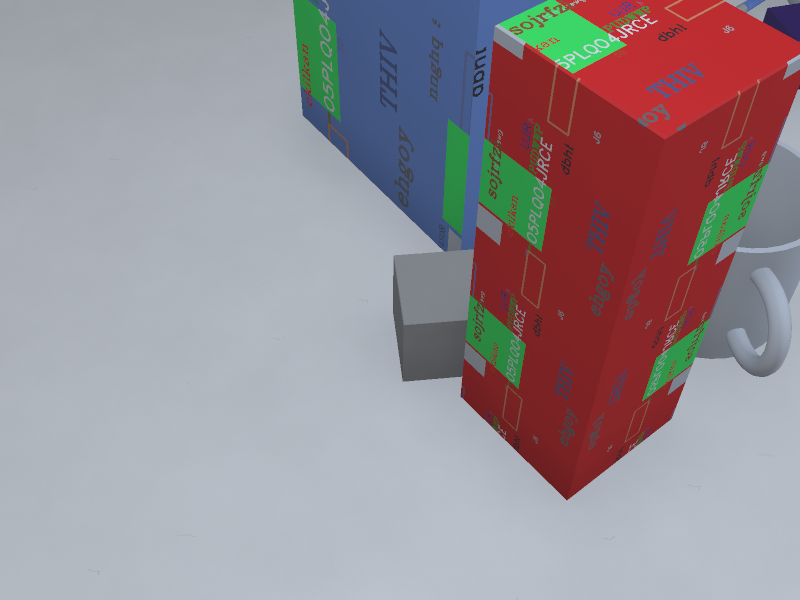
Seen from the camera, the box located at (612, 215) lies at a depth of 0.324 m.
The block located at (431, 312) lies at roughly 0.462 m from the camera.
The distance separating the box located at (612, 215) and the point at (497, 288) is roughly 0.090 m.
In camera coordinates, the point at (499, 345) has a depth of 0.428 m.
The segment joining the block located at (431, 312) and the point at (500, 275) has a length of 0.070 m.
